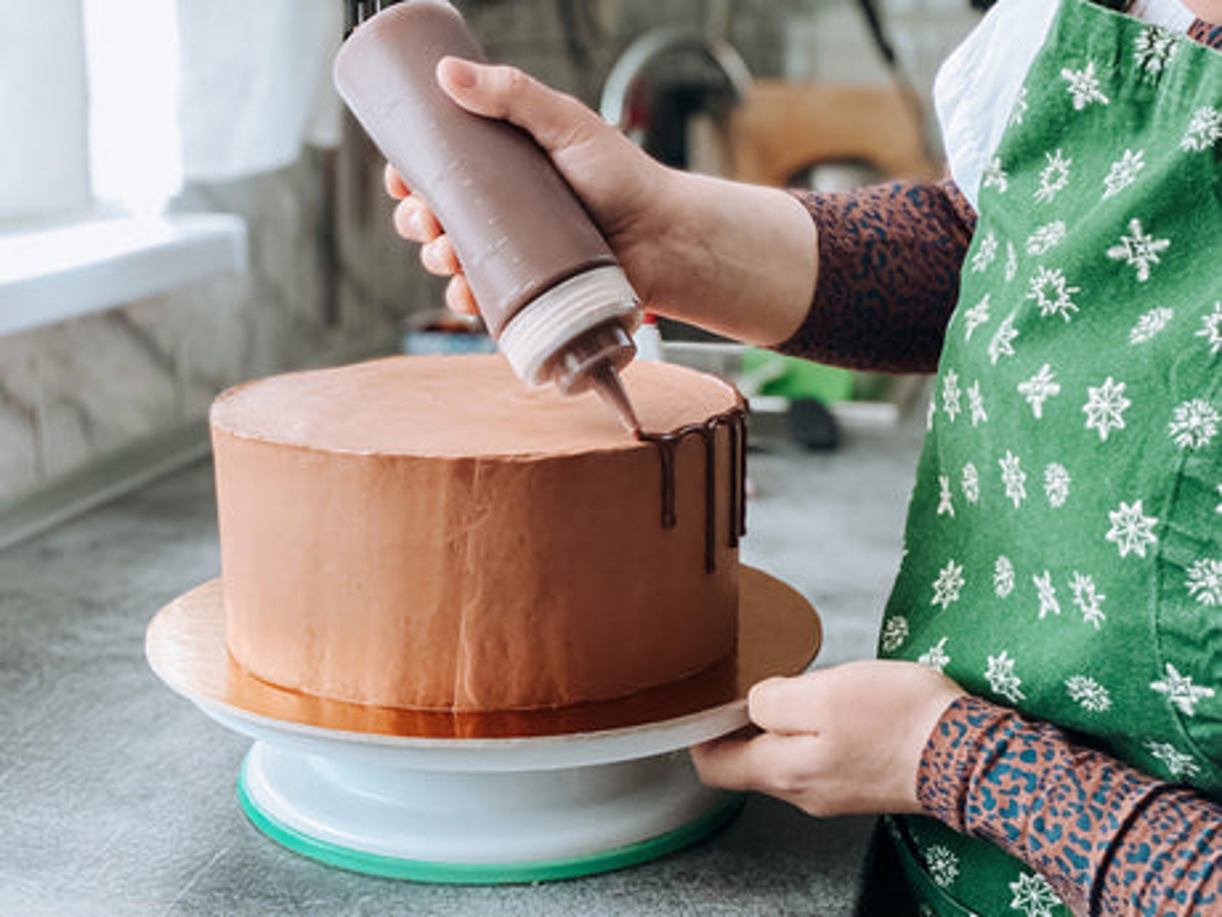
(1) Tell me if the bottle nozzle would slide into a 7 centimeters opening without touching the sides. Answer in JSON.
Solution: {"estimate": true}
(2) Estimate the actual length of the cake at (476, 532). Report lengths in cm. Answer in JSON.
Solution: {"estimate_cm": 21}
